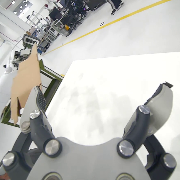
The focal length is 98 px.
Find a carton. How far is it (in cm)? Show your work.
Pixel: (25, 80)
Endpoints: (12, 119), (37, 54)
Size in the image = sqrt((37 - 12)**2 + (119 - 54)**2) = 70 px
Actual size ~ 19.7 cm
Depth = focal length * actual size / size in the image = 98 * 19.7 / 70 = 27.6 cm
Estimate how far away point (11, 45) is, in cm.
422.9
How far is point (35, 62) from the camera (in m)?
0.287
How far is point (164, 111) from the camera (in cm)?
7.2
